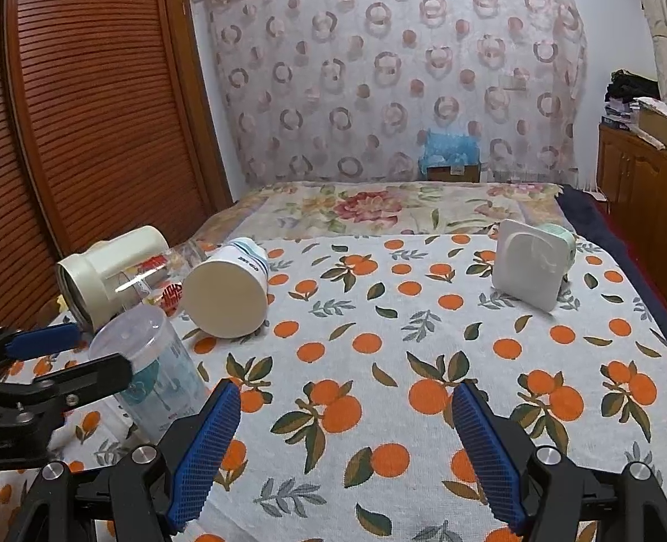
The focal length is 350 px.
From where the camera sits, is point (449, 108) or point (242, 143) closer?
point (449, 108)

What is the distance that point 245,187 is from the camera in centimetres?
244.7

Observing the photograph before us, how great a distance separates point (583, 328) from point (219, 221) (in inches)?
47.30

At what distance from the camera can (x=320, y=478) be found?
0.161 metres

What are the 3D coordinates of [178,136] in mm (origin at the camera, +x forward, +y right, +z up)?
(1232, -628, 553)

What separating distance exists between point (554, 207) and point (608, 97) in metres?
1.253

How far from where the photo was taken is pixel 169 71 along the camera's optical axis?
1.115 metres

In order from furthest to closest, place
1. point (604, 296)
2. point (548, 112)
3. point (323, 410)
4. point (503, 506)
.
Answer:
point (548, 112)
point (604, 296)
point (323, 410)
point (503, 506)

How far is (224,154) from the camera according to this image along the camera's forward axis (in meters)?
2.285

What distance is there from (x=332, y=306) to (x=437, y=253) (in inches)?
5.03

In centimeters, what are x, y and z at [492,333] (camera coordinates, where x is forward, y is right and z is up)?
(23.2, 11.7, -4.5)

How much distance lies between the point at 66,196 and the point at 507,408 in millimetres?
1096

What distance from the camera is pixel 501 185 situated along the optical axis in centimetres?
130.6

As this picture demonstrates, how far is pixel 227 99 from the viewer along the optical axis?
2117 mm

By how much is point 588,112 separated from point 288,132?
1.957 meters

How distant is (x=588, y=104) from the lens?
1505mm

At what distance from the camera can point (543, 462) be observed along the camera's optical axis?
2.43 inches

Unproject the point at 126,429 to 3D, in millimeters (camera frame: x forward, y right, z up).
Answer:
(204, -157, -114)

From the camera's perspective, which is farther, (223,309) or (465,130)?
(465,130)

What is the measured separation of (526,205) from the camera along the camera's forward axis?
3.614ft

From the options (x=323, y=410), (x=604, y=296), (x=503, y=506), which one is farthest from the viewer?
(x=604, y=296)

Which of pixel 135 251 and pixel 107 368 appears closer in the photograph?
pixel 107 368

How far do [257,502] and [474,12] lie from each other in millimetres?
2257
